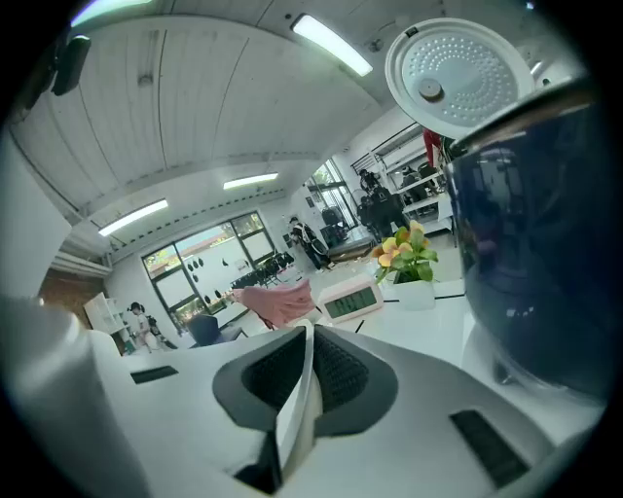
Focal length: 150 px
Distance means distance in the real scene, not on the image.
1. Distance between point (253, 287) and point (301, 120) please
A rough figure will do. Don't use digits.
Two hundred seventy-one centimetres
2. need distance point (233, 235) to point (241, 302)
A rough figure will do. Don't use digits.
Three hundred fourteen centimetres
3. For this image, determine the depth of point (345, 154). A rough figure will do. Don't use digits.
Six hundred twenty centimetres
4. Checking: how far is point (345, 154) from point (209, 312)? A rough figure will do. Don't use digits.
Eight hundred eighteen centimetres
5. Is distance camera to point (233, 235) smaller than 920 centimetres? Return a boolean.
True
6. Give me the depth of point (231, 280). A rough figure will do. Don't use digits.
Three hundred sixty-six centimetres
